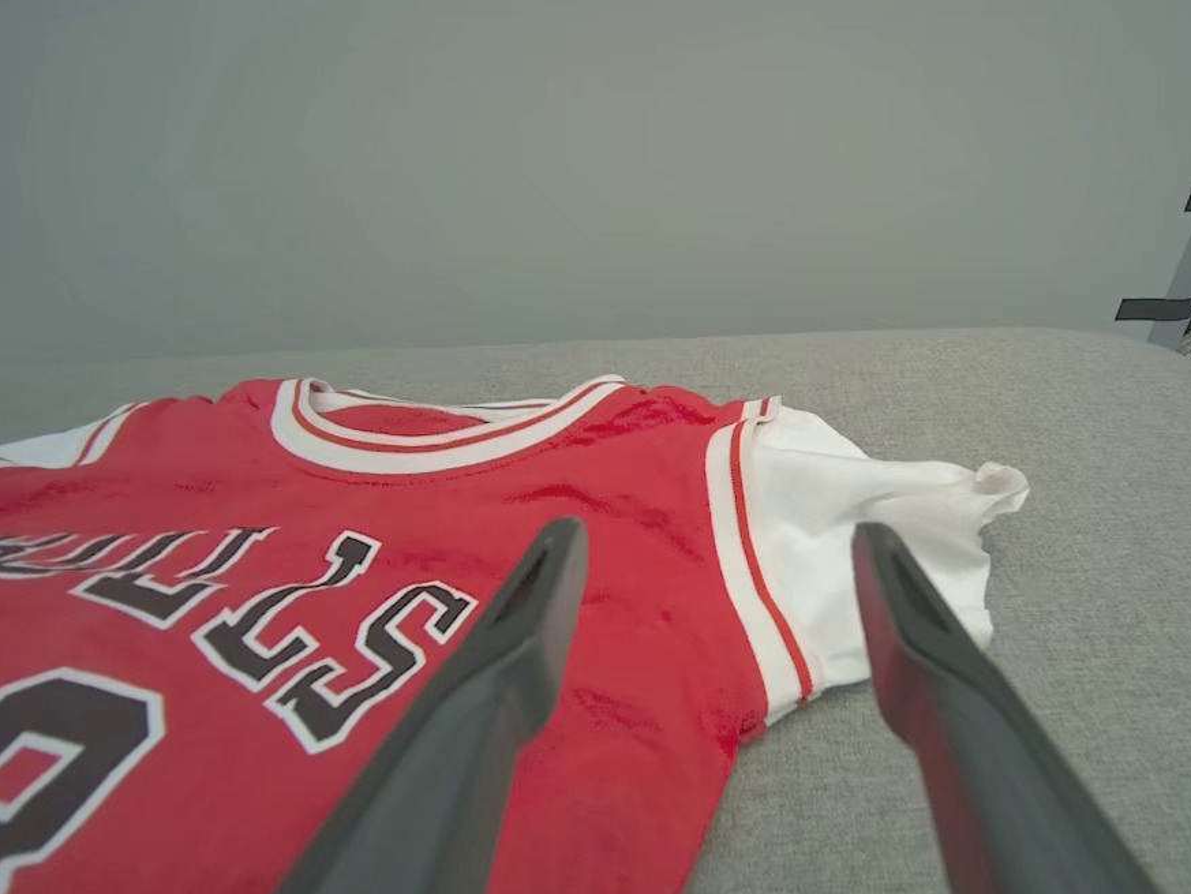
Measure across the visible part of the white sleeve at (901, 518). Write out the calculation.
Real size ≈ 10.6 cm
Edges: (723, 574), (1025, 480)
Apparent size = √((1025 − 723)² + (574 − 480)²) = 316 px
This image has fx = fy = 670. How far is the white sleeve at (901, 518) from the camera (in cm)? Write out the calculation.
Distance from the camera = focal length × real size / apparent size = 670 × 10.6 / 316 = 22.5 cm
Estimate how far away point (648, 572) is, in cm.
21.3
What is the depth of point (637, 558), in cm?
21.8
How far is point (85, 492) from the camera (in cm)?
24.1
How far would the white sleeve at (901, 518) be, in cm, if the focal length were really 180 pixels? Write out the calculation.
Distance from the camera = focal length × real size / apparent size = 180 × 10.6 / 316 = 6.0 cm
